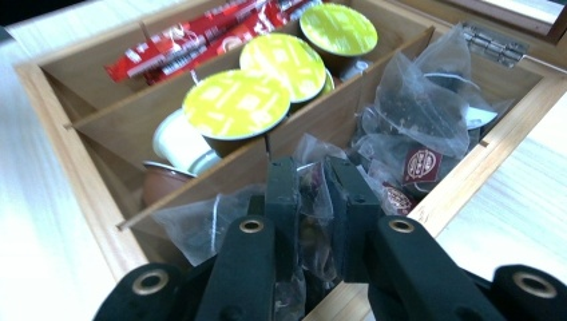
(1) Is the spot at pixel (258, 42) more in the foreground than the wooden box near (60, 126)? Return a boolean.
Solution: false
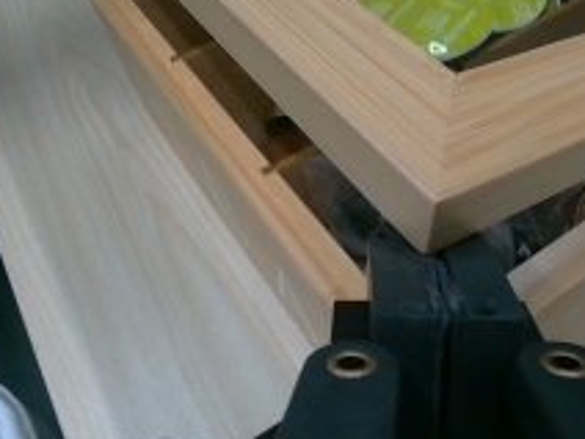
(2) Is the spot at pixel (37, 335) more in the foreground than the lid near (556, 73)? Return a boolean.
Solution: false
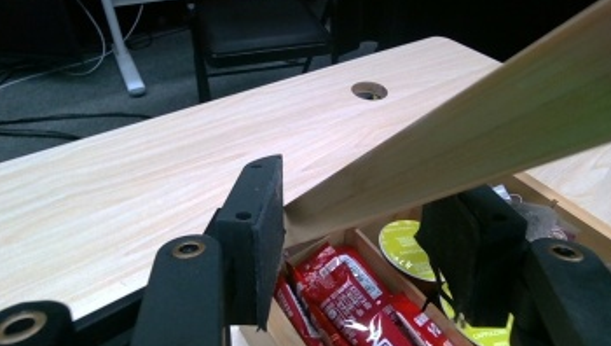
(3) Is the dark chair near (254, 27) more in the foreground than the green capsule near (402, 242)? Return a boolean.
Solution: false
